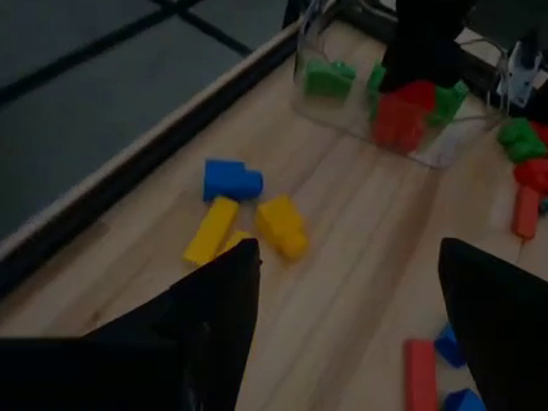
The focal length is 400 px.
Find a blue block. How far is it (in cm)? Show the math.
Position in the image: (232, 181)
Endpoints: (204, 180), (262, 180)
Apparent size = 262 - 204 = 58 px
Physical size: about 5.6 cm
Distance from the camera = focal length * physical size / apparent size = 400 * 5.6 / 58 = 38.6 cm
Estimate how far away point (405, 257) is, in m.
0.433
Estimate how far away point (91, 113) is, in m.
1.465
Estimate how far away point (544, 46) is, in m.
0.683
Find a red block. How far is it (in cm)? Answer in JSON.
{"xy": [528, 197], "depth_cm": 51.5}
